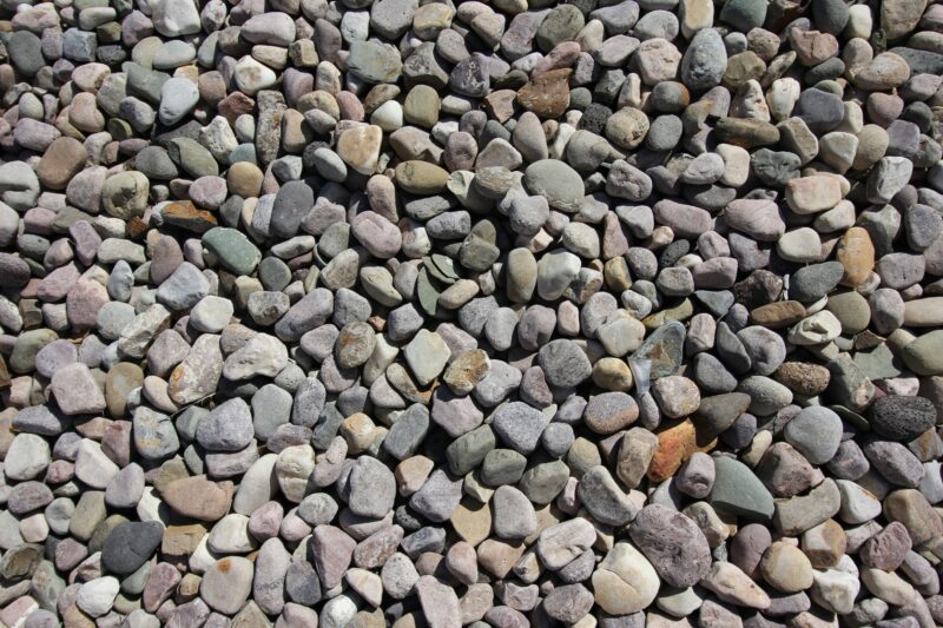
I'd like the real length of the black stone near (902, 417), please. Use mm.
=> 36mm
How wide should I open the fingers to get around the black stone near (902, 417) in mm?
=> 25mm
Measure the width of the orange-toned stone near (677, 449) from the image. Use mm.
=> 22mm
